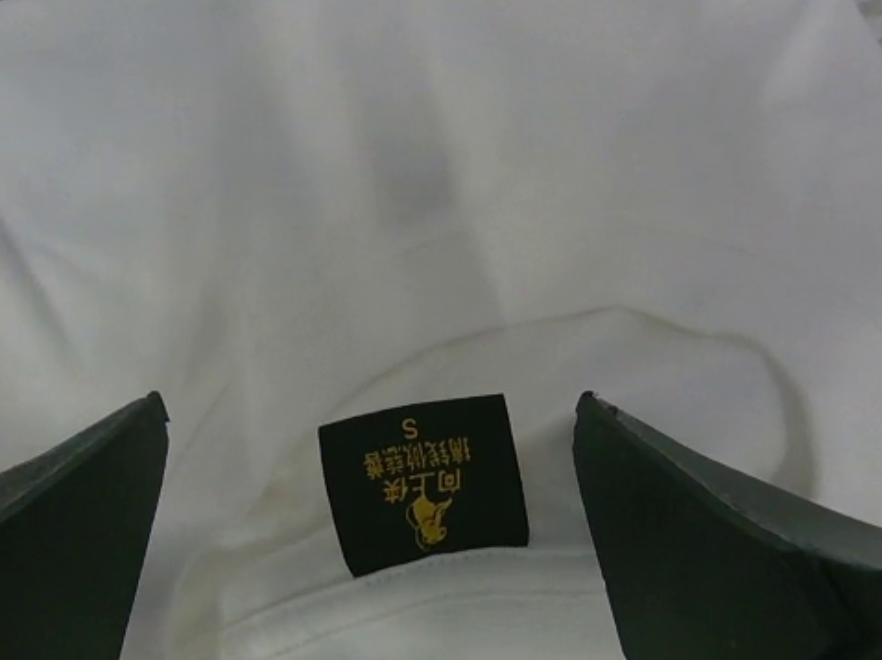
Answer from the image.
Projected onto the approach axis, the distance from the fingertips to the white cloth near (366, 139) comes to 7.4 centimetres.
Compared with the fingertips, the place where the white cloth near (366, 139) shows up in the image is higher.
